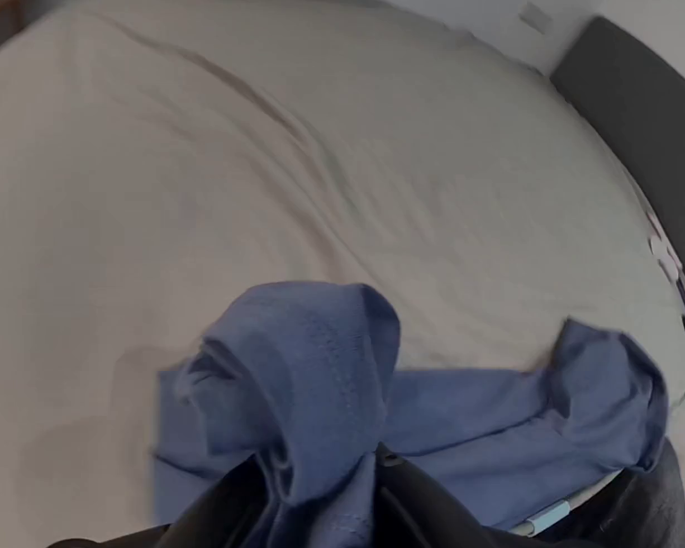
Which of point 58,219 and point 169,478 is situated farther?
point 58,219

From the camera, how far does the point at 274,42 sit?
426 millimetres

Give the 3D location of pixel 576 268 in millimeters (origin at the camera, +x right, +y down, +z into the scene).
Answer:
(330, -14, 374)

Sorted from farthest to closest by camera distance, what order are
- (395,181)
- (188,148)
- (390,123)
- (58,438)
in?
1. (390,123)
2. (395,181)
3. (188,148)
4. (58,438)

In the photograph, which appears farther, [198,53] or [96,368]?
[198,53]

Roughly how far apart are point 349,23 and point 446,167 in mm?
525

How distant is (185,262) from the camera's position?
192mm

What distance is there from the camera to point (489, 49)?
110.7 cm

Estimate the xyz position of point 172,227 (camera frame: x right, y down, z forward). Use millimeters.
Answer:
(-118, -35, 202)

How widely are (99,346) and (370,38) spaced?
72.4 cm

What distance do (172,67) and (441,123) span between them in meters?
0.378

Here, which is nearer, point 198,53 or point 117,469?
point 117,469

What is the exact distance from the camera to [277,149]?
0.918 feet

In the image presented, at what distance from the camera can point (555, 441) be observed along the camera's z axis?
0.652 feet

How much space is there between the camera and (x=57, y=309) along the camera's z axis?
146 millimetres

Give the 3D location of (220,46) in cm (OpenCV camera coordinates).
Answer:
(-17.2, -34.4, 37.5)

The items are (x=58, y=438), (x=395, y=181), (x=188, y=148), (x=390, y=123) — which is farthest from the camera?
(x=390, y=123)

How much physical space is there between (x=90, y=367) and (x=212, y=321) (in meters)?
0.081

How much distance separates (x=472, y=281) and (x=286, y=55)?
41.2 centimetres

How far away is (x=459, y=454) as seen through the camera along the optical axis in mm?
171

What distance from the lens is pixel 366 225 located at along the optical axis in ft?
0.870

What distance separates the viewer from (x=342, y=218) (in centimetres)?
26.0

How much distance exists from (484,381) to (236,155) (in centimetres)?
27.0
